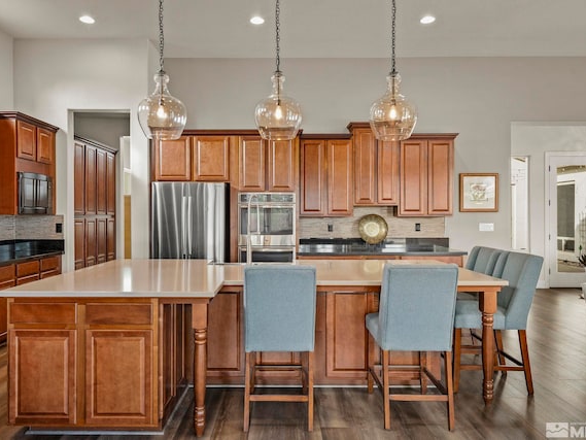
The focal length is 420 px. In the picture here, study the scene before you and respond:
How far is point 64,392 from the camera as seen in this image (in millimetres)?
2286

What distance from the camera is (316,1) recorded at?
4.19m

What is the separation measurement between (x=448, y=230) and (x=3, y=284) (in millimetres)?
5228

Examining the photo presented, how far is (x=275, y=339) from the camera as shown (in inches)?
97.0

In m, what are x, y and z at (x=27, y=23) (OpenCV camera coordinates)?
(-2.97, -2.20, 4.58)

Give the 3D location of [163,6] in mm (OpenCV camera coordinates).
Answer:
(-1324, -2173, 4219)

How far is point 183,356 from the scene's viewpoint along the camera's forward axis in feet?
9.84

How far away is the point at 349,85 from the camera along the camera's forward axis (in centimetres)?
570

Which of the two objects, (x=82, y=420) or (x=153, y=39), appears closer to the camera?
(x=82, y=420)

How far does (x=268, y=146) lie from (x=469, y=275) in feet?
9.47

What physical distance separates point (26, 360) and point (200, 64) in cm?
444

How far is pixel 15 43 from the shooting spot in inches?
198

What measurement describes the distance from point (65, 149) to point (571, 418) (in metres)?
5.49

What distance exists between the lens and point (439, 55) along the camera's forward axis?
566cm

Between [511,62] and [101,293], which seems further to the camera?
[511,62]

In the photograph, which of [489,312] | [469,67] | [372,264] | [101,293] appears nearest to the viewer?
[101,293]

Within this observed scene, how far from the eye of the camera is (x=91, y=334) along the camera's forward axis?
229 centimetres

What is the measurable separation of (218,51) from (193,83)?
57 cm

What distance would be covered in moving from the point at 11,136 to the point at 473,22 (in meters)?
5.11

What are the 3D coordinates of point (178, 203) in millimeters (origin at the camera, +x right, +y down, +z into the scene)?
(-1331, -191, 4817)

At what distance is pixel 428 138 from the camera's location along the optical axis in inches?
208

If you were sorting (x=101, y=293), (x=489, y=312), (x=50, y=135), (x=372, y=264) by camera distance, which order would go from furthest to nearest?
(x=50, y=135) → (x=372, y=264) → (x=489, y=312) → (x=101, y=293)

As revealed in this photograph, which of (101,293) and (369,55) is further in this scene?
(369,55)
